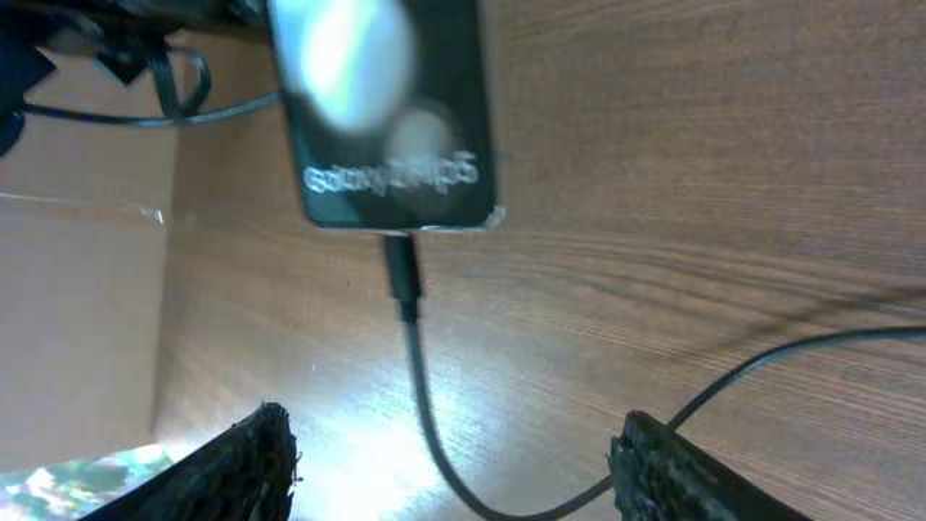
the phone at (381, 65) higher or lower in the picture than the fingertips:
higher
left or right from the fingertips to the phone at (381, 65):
left
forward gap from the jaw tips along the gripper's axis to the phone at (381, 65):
0.04 m
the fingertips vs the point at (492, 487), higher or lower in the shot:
higher
